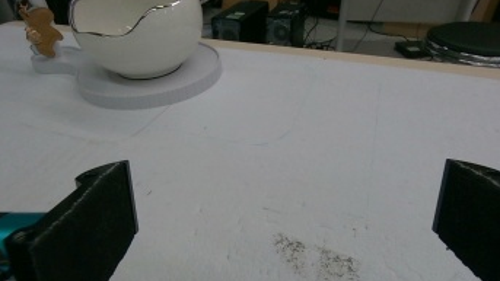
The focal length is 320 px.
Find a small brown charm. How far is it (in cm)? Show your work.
Pixel: (43, 34)
Opposite edges: (26, 37), (50, 26)
Span in pixels = sqrt((50 - 26)^2 + (37 - 26)^2) = 26 px
Actual span ≈ 2.9 cm
Distance from the camera = focal length * actual span / span in pixels = 320 * 2.9 / 26 = 35.7 cm
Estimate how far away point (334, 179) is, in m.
0.233
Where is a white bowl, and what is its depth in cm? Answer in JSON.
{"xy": [127, 45], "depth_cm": 29.5}
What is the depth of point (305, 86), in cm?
34.7
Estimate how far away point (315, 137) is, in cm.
27.4
